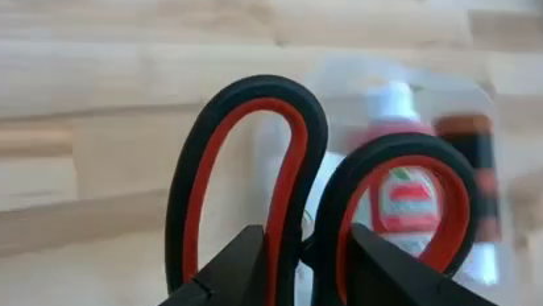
<question>In tool terms, how much left/right and up/down until the tool tip points at the red-handled scissors at (251,96)?
(1) left 14 mm, down 37 mm (2) left 14 mm, up 37 mm</question>
<answer>2</answer>
<question>Give me the depth of the red-handled scissors at (251,96).
(1) 54 mm (2) 99 mm</question>
<answer>2</answer>
